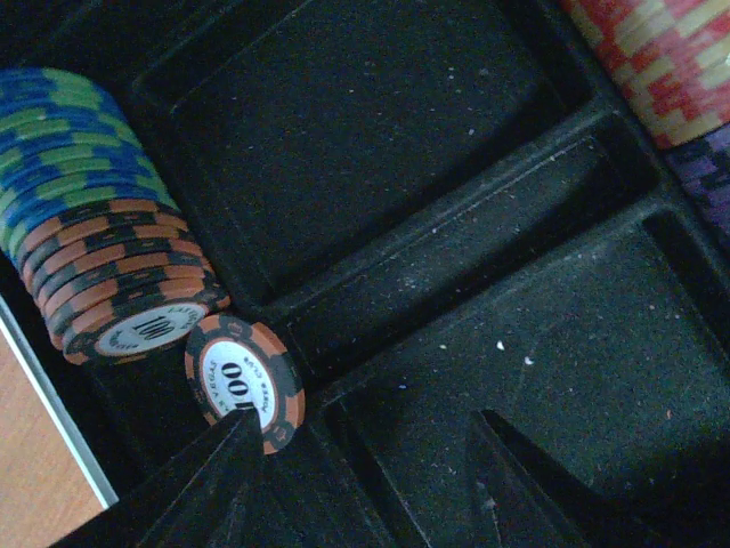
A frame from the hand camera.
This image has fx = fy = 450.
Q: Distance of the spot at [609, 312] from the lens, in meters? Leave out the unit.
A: 0.116
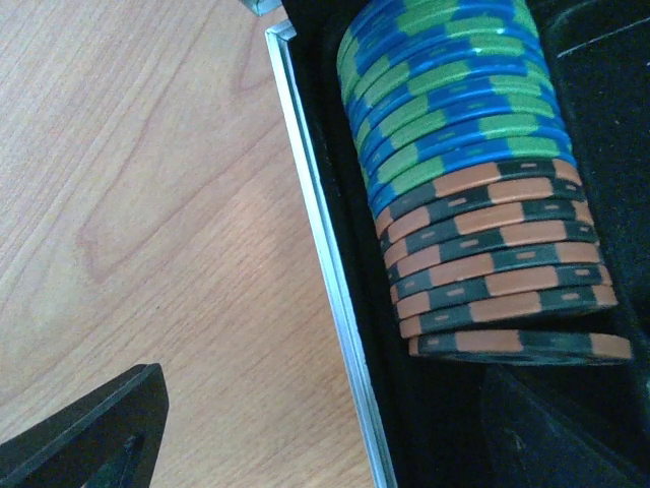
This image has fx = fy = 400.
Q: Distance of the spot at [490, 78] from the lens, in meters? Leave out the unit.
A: 0.067
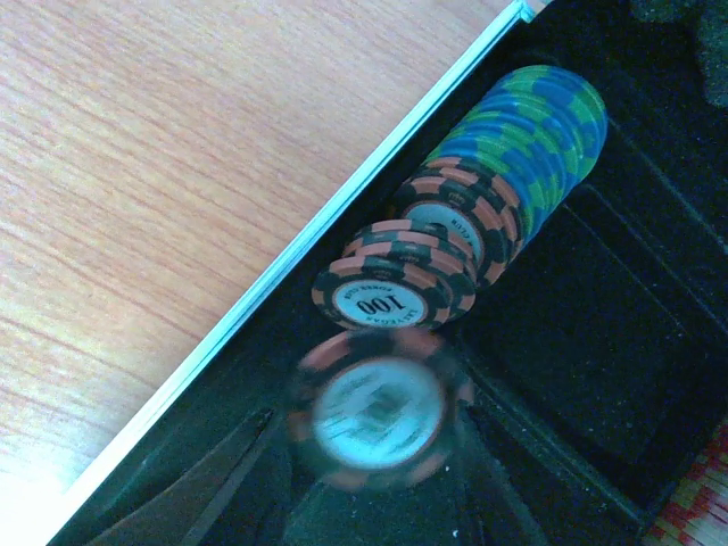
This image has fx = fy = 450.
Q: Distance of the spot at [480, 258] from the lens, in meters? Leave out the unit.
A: 0.128
